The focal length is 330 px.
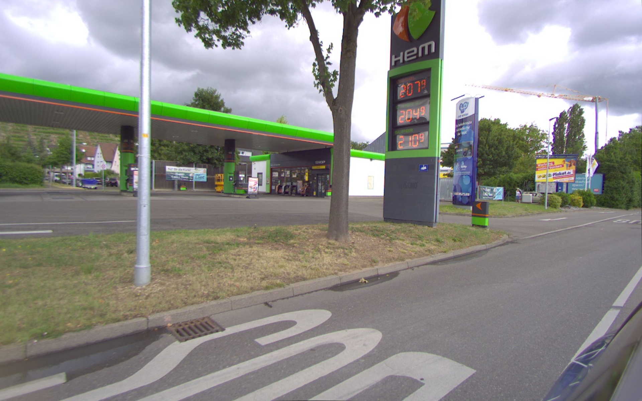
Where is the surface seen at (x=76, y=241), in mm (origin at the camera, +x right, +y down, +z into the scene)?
(-4452, 796, 6142)

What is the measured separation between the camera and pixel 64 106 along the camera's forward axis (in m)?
17.1

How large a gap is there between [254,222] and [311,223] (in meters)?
1.91

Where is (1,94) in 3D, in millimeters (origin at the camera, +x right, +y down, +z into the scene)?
(-14213, -4421, 14974)

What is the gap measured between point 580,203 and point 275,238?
43.5 metres

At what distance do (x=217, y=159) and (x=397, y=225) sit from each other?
37.6 meters

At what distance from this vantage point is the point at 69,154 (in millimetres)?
53569

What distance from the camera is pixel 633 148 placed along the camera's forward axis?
51864mm

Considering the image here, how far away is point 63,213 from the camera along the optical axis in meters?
10.3

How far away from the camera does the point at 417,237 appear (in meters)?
8.98

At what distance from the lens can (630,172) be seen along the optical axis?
4345 centimetres

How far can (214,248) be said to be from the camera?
20.4 feet

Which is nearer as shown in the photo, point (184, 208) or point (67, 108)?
point (184, 208)

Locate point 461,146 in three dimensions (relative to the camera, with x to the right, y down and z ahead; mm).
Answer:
(10139, -3360, 23151)

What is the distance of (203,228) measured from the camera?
8341 millimetres

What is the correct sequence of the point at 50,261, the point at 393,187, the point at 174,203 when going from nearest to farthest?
1. the point at 50,261
2. the point at 393,187
3. the point at 174,203

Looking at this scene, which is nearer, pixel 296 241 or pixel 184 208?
pixel 296 241

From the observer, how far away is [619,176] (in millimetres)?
43466

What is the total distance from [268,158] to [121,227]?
96.0 ft

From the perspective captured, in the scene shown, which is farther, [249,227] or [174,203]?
[174,203]

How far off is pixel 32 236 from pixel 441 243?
29.4 ft

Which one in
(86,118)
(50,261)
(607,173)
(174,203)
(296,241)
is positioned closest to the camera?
(50,261)

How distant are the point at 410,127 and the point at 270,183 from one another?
2661cm
